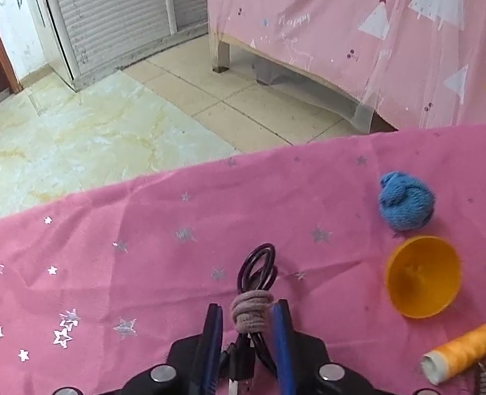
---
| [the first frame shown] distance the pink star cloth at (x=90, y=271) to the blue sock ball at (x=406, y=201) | 18.7 centimetres |
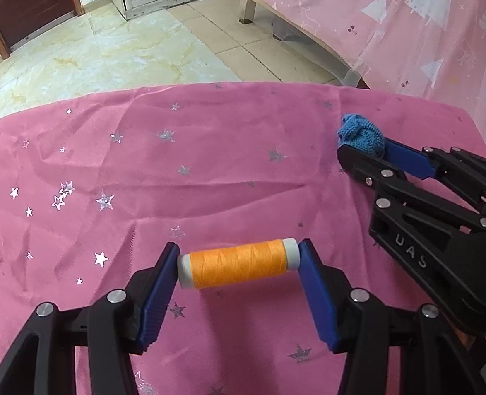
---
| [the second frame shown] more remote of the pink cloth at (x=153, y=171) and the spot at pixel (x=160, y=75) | the spot at pixel (x=160, y=75) |
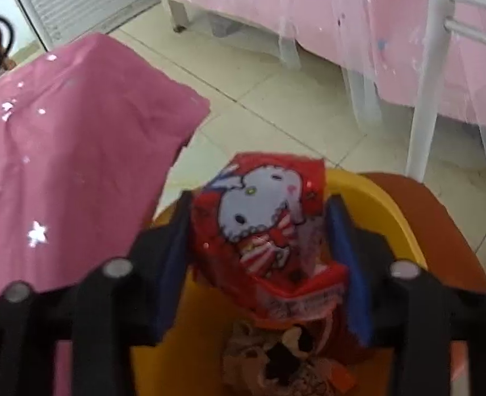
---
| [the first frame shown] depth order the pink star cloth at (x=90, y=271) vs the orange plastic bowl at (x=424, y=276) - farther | the pink star cloth |
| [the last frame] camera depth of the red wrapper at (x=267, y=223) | 10.3 centimetres |
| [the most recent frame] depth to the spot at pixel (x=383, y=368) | 33.0 centimetres |
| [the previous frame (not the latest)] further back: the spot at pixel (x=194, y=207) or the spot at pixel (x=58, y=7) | the spot at pixel (x=58, y=7) |
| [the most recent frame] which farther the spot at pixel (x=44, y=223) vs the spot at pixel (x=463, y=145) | the spot at pixel (x=463, y=145) |
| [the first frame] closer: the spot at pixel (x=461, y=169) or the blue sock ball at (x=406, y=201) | the blue sock ball at (x=406, y=201) |
